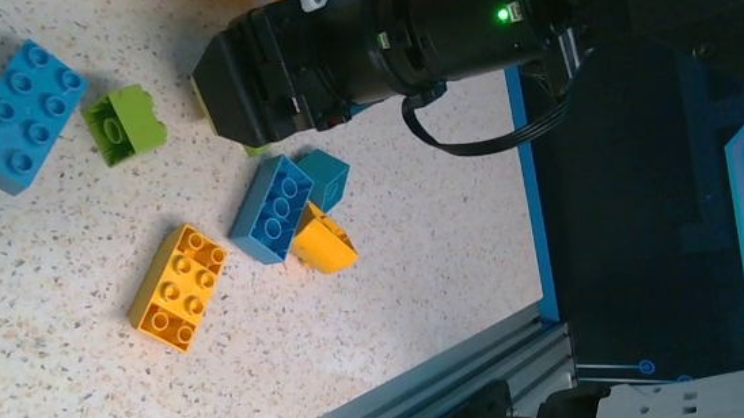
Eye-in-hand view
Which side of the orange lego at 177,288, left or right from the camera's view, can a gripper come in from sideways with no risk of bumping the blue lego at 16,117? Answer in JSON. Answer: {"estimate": "right"}
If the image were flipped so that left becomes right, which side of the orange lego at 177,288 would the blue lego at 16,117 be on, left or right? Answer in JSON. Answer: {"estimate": "right"}
